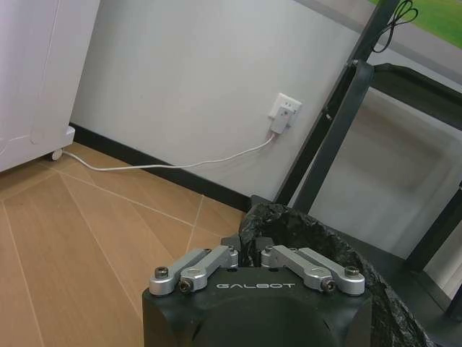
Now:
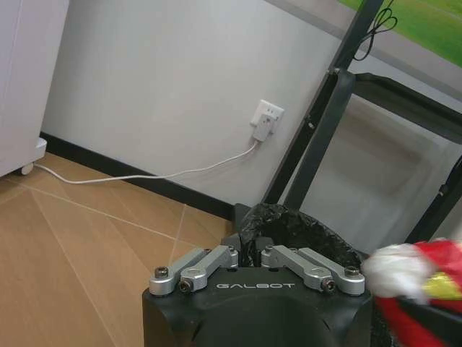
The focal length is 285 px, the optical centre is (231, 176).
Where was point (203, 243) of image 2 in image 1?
[220, 230]
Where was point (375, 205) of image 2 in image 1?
[391, 201]
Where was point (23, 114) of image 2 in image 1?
[56, 101]
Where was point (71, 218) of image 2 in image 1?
[97, 201]
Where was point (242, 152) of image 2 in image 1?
[260, 145]
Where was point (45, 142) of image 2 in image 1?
[73, 129]
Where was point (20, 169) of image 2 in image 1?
[51, 154]
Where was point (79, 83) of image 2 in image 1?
[106, 76]
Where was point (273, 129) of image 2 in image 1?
[290, 122]
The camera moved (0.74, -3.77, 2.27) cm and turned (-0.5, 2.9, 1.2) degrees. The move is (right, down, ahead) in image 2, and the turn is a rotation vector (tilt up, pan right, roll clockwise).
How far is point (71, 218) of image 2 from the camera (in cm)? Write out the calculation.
Same point in image 1: (97, 201)
Lens distortion: small
Corrected for the turn = (97, 201) rotated by (0.5, -2.9, -1.2) degrees = (80, 202)
Shift in y = 202 − 218 = -16 px
Pixels from centre = 202 − 176 = 26 px
Depth = (focal length × move down − pixels from centre × move ahead) ÷ shift = (285 × (-3.77) − 26 × 2.27) ÷ (-16) = (-1074.45 − 59.02) ÷ (-16) = -1133.47 ÷ (-16) = 70.8 cm
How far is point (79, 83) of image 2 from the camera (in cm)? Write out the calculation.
Same point in image 1: (106, 76)
Lens distortion: small
Corrected for the turn = (106, 76) rotated by (0.5, -2.9, -1.2) degrees = (86, 74)
Shift in y = 74 − 83 = -9 px, too small to triangulate
Depth ≈ 88.0 cm
